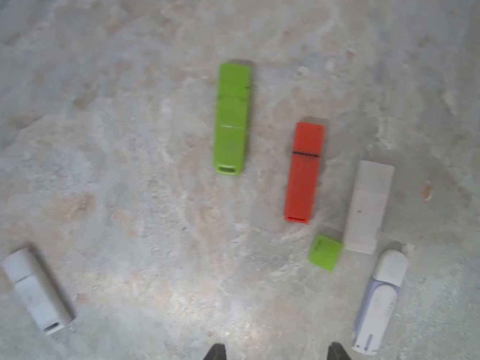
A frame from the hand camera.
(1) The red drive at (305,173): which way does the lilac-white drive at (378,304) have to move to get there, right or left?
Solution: left
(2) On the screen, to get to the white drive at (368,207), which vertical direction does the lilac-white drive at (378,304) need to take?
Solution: up
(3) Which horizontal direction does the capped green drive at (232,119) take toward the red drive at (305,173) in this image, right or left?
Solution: right
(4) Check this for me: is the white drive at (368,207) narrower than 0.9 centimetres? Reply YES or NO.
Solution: NO
